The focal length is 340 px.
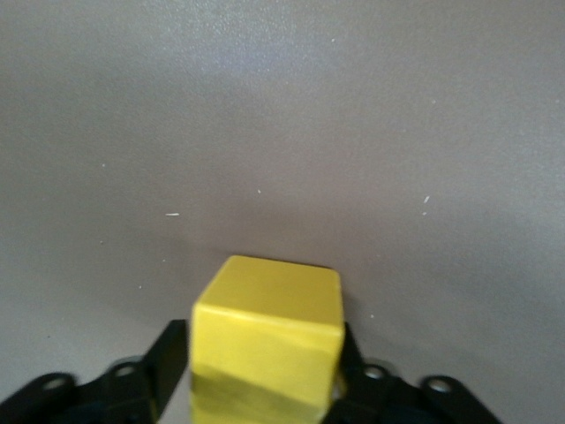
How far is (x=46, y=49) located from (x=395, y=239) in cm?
17.4

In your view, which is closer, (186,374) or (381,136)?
(381,136)

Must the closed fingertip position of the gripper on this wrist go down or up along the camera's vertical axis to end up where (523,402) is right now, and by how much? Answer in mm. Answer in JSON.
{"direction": "down", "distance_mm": 26}

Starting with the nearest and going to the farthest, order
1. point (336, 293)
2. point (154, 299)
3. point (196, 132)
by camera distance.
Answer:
point (336, 293) < point (196, 132) < point (154, 299)

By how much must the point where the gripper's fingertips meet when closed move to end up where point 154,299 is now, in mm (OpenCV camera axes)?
(-54, -17, 6)

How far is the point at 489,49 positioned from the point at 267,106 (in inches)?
3.39

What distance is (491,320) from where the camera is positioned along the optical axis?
147 millimetres

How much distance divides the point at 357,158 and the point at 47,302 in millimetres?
175

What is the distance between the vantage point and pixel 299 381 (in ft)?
0.35

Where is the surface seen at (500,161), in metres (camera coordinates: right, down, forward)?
(0.085, -0.020, 0.133)

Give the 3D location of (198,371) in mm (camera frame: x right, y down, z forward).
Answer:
(-29, 52, 113)

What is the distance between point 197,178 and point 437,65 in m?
0.11

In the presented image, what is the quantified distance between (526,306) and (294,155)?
4.63 inches

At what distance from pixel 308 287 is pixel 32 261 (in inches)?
5.80

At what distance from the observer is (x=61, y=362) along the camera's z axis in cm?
18.7

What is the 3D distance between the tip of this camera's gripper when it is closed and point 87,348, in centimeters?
9.8

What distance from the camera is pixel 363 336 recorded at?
0.16m

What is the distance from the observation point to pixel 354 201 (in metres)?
0.14

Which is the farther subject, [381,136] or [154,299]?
[154,299]

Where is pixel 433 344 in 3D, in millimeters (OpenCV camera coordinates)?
(67, 60, 154)

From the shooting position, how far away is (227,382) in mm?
111

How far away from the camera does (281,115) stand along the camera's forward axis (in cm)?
14.1

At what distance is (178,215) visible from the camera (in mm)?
157

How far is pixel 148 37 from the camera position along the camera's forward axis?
14.2 cm

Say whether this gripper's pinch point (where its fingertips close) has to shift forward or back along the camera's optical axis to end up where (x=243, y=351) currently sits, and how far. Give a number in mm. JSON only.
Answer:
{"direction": "back", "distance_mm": 56}

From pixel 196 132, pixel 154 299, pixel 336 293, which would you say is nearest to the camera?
pixel 336 293

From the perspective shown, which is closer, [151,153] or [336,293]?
[336,293]
